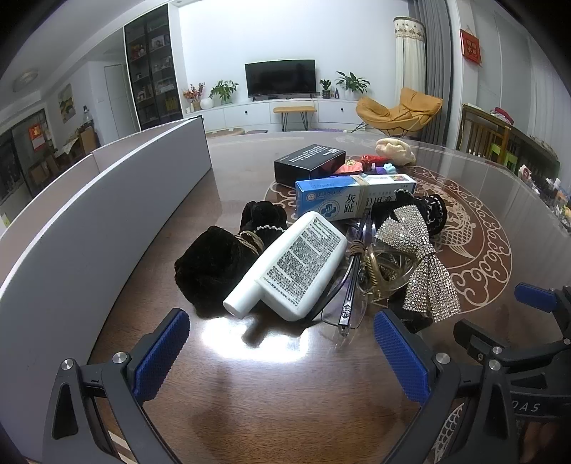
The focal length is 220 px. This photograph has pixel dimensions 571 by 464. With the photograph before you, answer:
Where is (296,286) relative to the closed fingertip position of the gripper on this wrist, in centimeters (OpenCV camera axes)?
(1.0, -0.9, 1.1)

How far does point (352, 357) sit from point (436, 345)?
67 mm

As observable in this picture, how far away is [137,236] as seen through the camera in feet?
0.647

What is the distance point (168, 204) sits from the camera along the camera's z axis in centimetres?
25.7

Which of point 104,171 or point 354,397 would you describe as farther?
point 104,171

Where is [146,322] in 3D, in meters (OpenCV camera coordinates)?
(-0.110, 0.062, 0.150)

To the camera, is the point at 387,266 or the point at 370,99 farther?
the point at 370,99

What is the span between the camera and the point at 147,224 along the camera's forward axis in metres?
0.214

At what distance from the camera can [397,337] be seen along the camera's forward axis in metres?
0.080

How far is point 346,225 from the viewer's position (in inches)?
8.65

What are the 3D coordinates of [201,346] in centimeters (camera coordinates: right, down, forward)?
(-5.5, 6.9, 13.7)

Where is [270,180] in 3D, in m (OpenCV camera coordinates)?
(-0.015, -0.099, 0.317)

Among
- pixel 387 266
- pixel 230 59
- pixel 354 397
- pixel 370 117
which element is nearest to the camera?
pixel 354 397

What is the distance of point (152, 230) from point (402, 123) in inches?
89.51

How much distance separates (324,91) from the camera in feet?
8.679

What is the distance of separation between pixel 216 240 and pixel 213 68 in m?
3.726

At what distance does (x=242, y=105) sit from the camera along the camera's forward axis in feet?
8.739

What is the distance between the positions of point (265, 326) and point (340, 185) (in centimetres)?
14.3

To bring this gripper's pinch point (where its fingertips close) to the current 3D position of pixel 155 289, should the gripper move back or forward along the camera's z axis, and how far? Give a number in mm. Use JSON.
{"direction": "forward", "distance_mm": 45}

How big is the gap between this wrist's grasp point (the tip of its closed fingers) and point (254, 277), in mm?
23

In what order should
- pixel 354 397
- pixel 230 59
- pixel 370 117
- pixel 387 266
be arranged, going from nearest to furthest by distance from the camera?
pixel 354 397 → pixel 387 266 → pixel 370 117 → pixel 230 59

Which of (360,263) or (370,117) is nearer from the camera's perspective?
(360,263)

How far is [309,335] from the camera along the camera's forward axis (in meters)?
0.140

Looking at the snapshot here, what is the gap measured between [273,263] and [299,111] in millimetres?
2938

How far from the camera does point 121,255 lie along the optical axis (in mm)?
174

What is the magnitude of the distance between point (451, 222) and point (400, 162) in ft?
0.540

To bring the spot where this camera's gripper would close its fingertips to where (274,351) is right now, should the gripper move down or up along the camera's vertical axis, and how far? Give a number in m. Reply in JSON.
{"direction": "down", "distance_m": 0.033}
